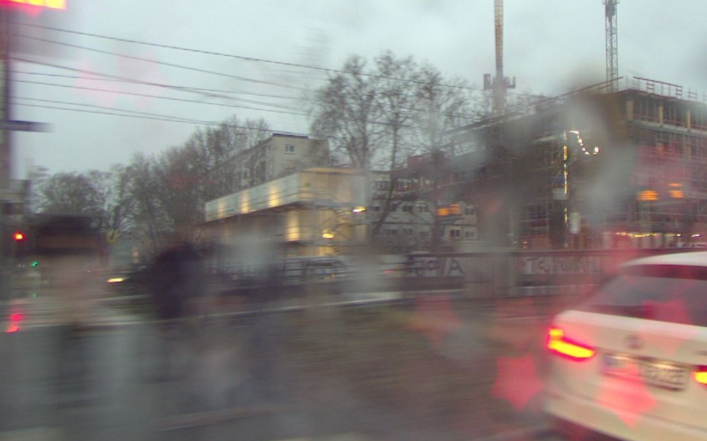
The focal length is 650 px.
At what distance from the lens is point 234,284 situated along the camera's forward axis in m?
5.79

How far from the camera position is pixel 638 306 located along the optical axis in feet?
10.1

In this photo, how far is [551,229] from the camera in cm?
6679

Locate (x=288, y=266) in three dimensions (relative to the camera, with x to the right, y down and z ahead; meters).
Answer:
(-0.58, 0.40, 5.94)

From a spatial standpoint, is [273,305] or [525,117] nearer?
[273,305]

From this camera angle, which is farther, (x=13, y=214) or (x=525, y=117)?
(x=525, y=117)

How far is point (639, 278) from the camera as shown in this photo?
10.0ft

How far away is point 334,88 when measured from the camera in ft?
41.9

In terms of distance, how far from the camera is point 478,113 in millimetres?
65049

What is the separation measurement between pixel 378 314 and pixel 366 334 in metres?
2.79

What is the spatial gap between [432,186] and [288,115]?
202 ft

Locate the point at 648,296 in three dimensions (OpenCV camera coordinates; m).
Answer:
(1.40, 0.35, 3.04)

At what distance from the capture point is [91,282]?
6.28 metres

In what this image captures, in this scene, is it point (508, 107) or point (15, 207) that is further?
point (508, 107)

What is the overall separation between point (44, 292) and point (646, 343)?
5.35 meters

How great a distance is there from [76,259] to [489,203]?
2284 inches

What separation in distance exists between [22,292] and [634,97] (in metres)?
16.5

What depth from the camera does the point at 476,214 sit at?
255 ft

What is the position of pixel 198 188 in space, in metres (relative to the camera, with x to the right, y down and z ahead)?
(-1.31, -0.26, 5.60)

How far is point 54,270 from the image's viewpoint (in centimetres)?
611

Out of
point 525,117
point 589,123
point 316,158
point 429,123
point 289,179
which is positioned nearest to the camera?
point 316,158

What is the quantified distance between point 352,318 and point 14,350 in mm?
7124

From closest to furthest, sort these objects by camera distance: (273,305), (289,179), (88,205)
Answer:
(273,305)
(88,205)
(289,179)
